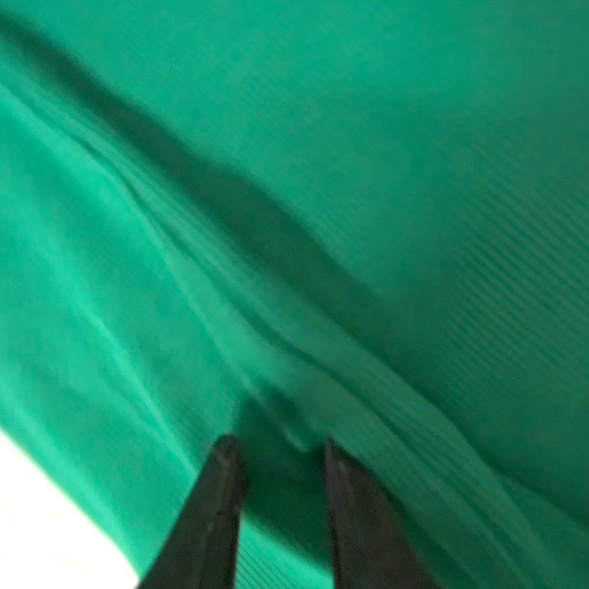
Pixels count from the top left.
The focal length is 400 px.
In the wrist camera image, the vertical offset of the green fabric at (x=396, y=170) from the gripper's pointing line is 6.3 centimeters up.
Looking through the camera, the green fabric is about 7.9 centimeters away.
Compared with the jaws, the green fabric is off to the right.
